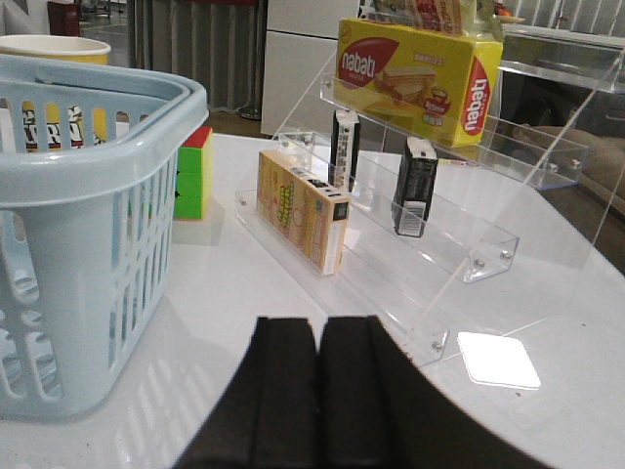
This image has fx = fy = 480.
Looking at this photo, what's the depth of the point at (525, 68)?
About 41.6 cm from the camera.
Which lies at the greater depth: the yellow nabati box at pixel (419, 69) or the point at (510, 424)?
The farther one is the yellow nabati box at pixel (419, 69).
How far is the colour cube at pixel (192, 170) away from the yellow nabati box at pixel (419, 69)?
~26.2 cm
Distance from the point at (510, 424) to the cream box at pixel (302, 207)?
Approximately 26.0 cm.
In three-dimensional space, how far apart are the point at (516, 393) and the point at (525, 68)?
26.7 cm or so.
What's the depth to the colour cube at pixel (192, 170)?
Somewhere near 53.7 cm.
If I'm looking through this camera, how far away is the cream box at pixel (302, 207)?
Looks like 48.6 cm.
